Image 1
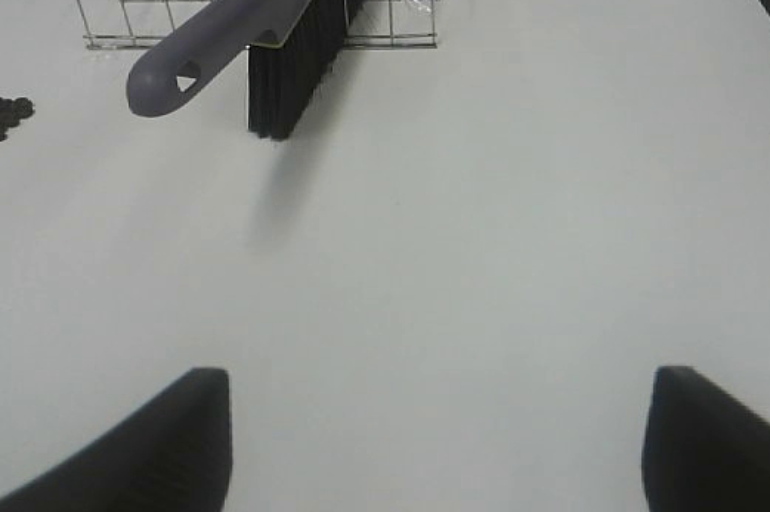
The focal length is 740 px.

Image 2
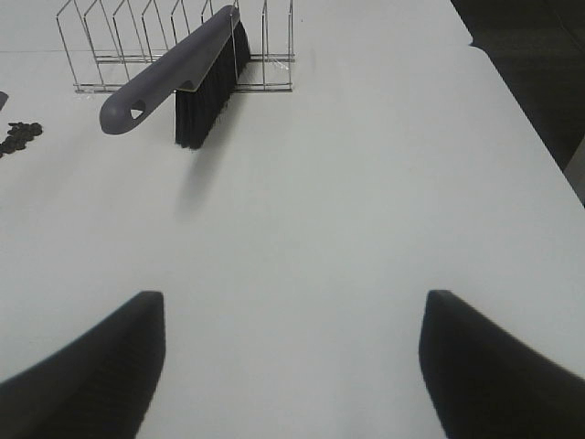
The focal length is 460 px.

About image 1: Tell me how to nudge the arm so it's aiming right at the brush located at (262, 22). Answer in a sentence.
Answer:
Lining the jaws up with the brush located at (262, 22) requires a translation of 4.0 in left and 1.0 in up.
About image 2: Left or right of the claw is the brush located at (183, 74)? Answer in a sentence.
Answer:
In the photo, the brush located at (183, 74) is found to the left of the gripper.
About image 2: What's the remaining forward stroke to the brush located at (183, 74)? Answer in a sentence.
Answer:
Projected onto the approach axis, the distance from the fingertips to the brush located at (183, 74) comes to 15.0 in.
